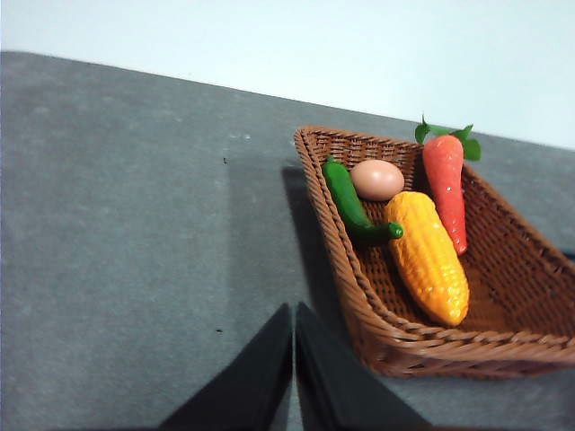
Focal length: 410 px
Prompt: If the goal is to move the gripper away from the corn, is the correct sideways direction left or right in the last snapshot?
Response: left

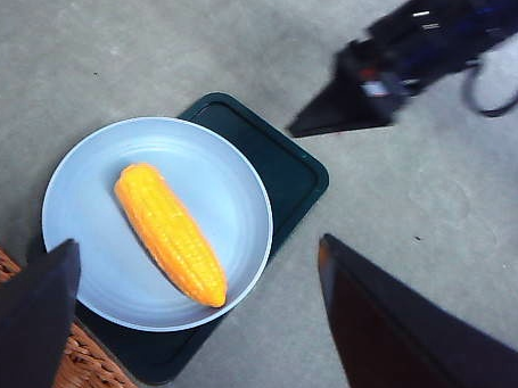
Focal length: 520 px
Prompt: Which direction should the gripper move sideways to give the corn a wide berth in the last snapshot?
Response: right

